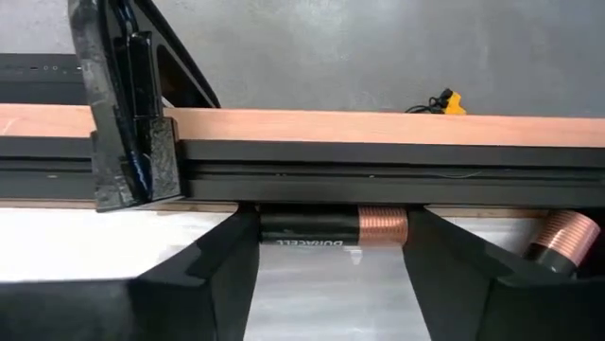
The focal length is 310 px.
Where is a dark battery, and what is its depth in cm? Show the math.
Position in the image: (307, 225)
Endpoints: (261, 225), (406, 225)
Apparent span = 406 − 261 = 145 px
Real span ≈ 4.5 cm
Depth = focal length × real span ÷ apparent span = 310 × 4.5 ÷ 145 = 9.6 cm
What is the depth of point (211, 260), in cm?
6.6
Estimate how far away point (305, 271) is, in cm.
10.1
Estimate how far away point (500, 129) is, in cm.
9.5
